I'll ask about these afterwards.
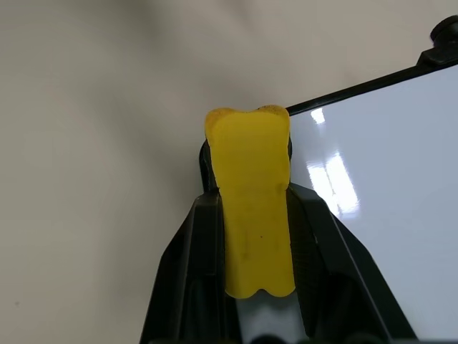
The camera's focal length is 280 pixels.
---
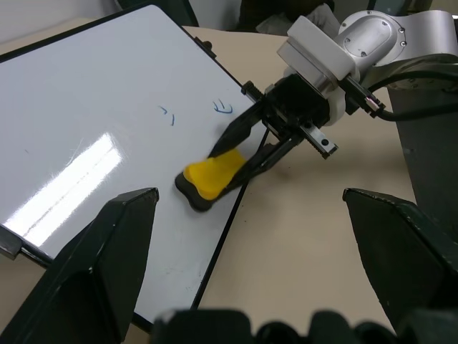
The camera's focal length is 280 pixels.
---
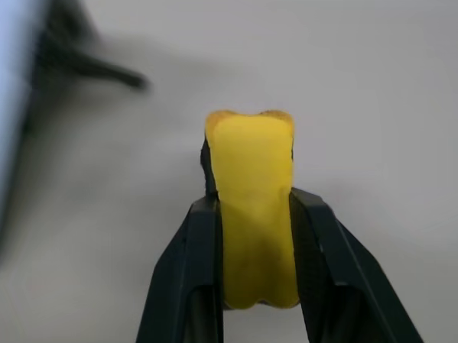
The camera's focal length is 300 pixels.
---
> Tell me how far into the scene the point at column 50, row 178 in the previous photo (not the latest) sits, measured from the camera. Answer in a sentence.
Relative to the camera, the point at column 50, row 178 in the previous photo (not the latest) sits at a depth of 18.4 centimetres.
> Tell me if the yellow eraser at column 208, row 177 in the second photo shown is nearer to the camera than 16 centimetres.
no
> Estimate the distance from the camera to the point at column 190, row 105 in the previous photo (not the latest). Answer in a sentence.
The point at column 190, row 105 in the previous photo (not the latest) sits 30.6 centimetres from the camera.
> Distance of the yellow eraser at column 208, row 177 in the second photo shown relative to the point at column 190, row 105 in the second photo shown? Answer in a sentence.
The distance separating the point at column 190, row 105 in the second photo shown and the yellow eraser at column 208, row 177 in the second photo shown is roughly 9.4 centimetres.
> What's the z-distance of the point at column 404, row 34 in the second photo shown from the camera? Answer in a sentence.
Measured from the camera, the point at column 404, row 34 in the second photo shown is 25.1 centimetres away.
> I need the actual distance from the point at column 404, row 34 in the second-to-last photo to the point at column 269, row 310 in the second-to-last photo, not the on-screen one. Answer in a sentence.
A string stretched from the point at column 404, row 34 in the second-to-last photo to the point at column 269, row 310 in the second-to-last photo would measure 26.3 centimetres.
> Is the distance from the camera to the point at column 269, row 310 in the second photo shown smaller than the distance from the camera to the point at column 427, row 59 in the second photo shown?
yes
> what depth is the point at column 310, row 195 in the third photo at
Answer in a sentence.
The point at column 310, row 195 in the third photo has a depth from the camera of 8.9 centimetres.
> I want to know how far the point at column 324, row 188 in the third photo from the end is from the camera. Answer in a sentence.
The point at column 324, row 188 in the third photo from the end lies at roughly 11.2 centimetres from the camera.
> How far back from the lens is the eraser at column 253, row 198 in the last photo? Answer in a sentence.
The eraser at column 253, row 198 in the last photo sits 9.2 centimetres from the camera.
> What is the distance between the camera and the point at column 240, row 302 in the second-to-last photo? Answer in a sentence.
The distance from the camera to the point at column 240, row 302 in the second-to-last photo is 20.3 centimetres.
